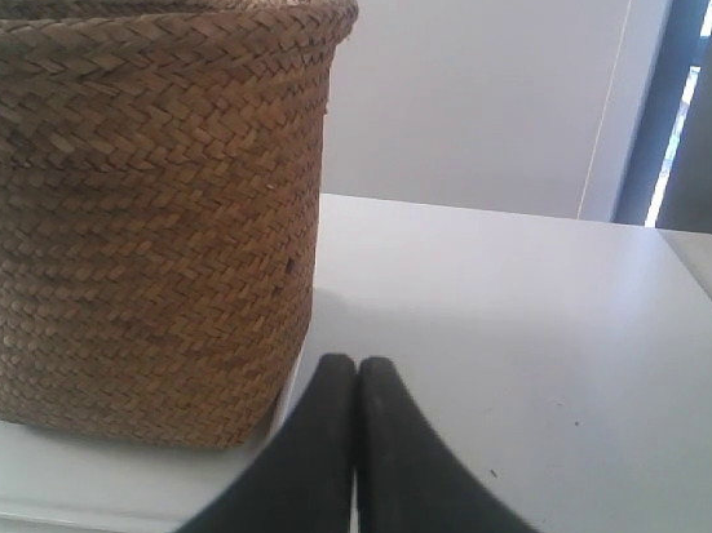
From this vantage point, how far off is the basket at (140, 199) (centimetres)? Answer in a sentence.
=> The image puts the basket at (140, 199) at a depth of 27 centimeters.
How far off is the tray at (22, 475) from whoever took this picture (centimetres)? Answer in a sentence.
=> The range from the camera to the tray at (22, 475) is 35 centimeters.
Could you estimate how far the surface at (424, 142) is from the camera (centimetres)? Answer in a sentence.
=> The estimated depth of the surface at (424, 142) from the camera is 89 centimeters.
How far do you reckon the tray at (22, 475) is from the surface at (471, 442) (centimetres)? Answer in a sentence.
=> The direct distance between the tray at (22, 475) and the surface at (471, 442) works out to 25 centimeters.
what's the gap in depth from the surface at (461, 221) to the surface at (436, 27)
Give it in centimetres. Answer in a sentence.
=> In this image, the surface at (436, 27) is behind the surface at (461, 221) by roughly 11 centimeters.
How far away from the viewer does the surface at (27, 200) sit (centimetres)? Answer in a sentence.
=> Relative to the camera, the surface at (27, 200) sits at a depth of 27 centimeters.
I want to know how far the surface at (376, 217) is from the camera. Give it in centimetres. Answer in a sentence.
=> Seen from the camera, the surface at (376, 217) lies at a depth of 70 centimeters.
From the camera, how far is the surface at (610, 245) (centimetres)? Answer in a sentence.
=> The estimated depth of the surface at (610, 245) from the camera is 65 centimeters.
